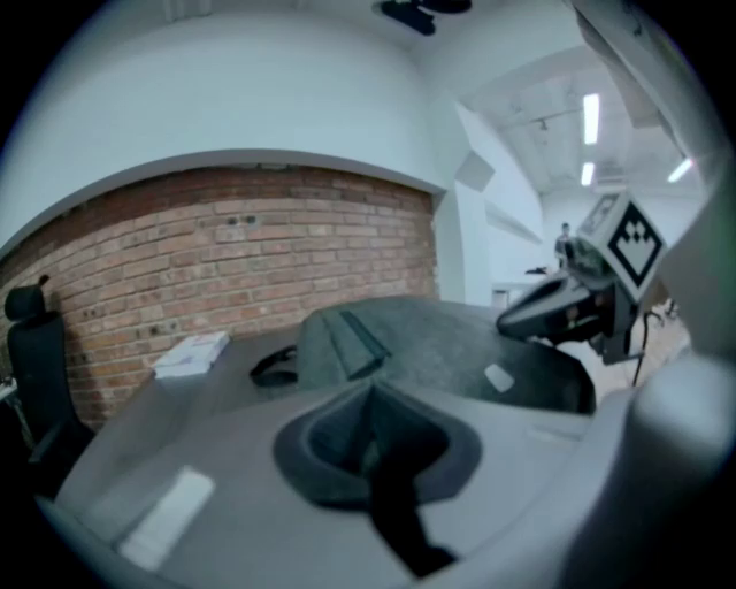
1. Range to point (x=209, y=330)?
50.3 centimetres
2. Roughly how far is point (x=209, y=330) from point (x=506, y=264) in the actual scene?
276.8 centimetres
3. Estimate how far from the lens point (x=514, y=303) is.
17.6 centimetres
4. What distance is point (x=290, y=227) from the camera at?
63.4 centimetres
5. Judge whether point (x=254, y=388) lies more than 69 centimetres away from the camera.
No
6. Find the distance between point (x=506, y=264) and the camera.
185.6 centimetres
